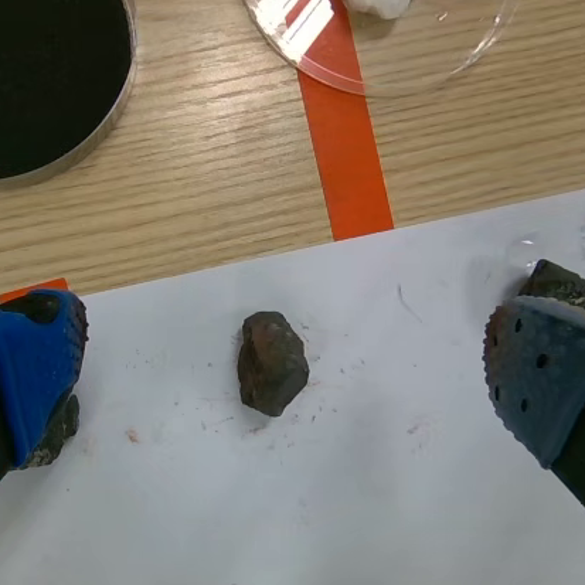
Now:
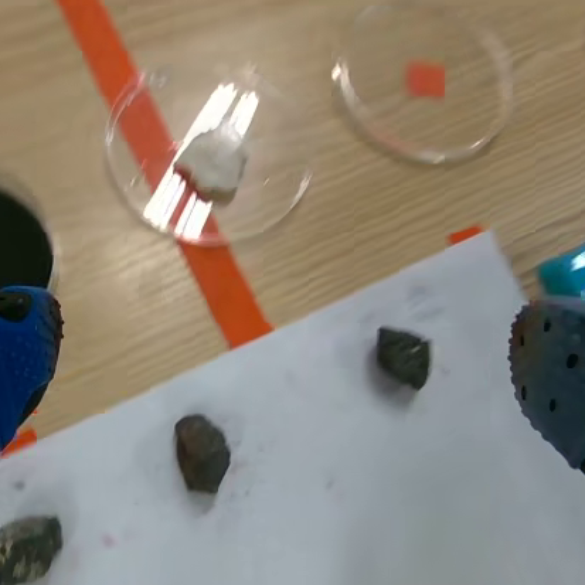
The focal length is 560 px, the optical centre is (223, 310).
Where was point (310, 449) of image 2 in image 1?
[403, 388]
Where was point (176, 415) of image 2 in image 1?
[249, 307]
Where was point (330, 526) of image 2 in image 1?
[401, 483]
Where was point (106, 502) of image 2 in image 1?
[140, 391]
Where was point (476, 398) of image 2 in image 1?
out of view
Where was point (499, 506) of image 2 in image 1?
out of view
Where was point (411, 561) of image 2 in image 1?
[483, 545]
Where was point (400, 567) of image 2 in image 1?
[468, 548]
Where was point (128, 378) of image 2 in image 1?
[197, 245]
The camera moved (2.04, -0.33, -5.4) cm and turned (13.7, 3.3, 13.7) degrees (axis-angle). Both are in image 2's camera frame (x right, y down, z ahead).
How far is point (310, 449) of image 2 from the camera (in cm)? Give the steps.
Same point in image 1: (403, 388)
Lens distortion: small
Without the rotation = (403, 388) rotated by (-13.7, -3.3, -13.7) degrees = (407, 484)
Disparity in x = 407 - 310 = 97 px
Pixels from centre = 407 - 223 = 184 px
Depth = (focal length * move right - pixels from centre * move ahead) / disparity = (560 * 2.04 - 184 * (-5.4)) / 97 = (1142.4 - (-993.6)) / 97 = 2136 / 97 = 22.0 cm
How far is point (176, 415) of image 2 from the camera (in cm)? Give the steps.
Same point in image 1: (249, 307)
Lens distortion: small
Without the rotation = (249, 307) rotated by (-13.7, -3.3, -13.7) degrees = (232, 440)
Disparity in x = 232 - 176 = 56 px
Pixels from centre = 232 - 223 = 9 px
Depth = (focal length * move right - pixels from centre * move ahead) / disparity = (560 * 2.04 - 9 * (-5.4)) / 56 = (1142.4 - (-48.6)) / 56 = 1191 / 56 = 21.3 cm
